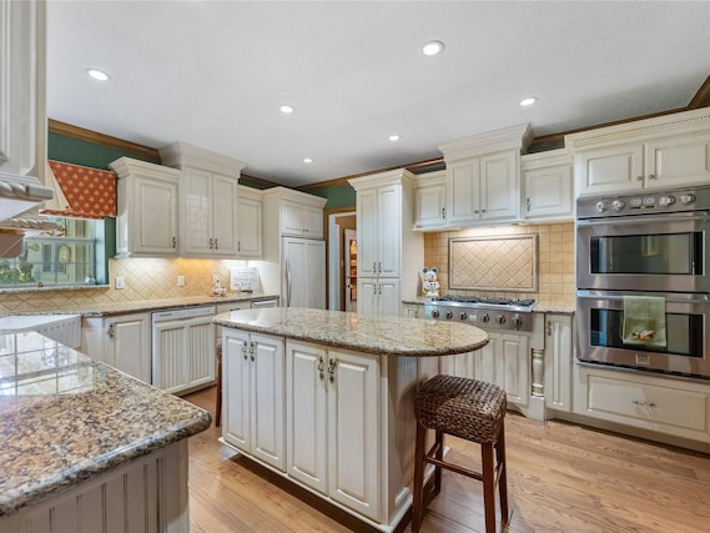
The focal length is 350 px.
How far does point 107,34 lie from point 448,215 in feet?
9.81

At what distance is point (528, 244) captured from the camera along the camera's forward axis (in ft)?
11.5

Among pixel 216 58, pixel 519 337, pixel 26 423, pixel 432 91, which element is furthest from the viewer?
pixel 519 337

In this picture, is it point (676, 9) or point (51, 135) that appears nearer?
point (676, 9)

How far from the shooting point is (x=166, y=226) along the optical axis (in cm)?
347

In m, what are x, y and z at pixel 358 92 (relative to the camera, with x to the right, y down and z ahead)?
(0.02, -1.27, 2.53)

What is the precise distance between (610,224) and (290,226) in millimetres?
3377

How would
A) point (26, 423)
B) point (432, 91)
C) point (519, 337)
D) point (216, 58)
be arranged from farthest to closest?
point (519, 337), point (432, 91), point (216, 58), point (26, 423)

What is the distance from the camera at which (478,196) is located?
11.1ft

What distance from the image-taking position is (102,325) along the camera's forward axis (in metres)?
2.80

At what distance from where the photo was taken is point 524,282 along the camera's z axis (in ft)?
11.5

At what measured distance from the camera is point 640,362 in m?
2.56

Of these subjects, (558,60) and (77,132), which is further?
(77,132)

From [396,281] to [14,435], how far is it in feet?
10.8

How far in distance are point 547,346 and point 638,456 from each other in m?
0.88

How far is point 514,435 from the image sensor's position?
268cm

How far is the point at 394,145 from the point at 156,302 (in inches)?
115

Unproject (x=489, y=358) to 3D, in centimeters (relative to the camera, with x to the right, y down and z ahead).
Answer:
(121, 83, 313)

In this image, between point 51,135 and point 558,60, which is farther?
point 51,135

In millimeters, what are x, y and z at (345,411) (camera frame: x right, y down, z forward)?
(-51, 713, 1703)

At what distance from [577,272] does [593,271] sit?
11 cm

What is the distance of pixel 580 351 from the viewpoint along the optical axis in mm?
2757

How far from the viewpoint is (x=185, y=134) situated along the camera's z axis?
325 centimetres
